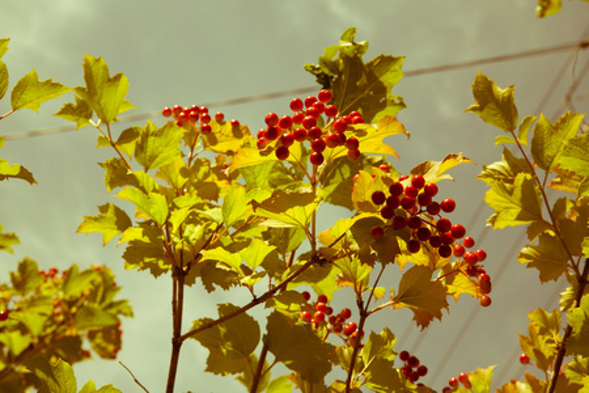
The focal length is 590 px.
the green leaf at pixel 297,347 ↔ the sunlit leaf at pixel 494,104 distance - 0.220 metres
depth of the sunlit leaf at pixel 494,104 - 0.424 metres
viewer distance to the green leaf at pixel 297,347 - 0.389 metres
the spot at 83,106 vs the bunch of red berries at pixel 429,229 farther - The spot at 83,106
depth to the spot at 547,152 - 0.413 metres
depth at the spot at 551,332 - 0.441 metres
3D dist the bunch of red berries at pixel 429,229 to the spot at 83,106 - 0.270 metres
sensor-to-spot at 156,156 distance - 0.429 metres
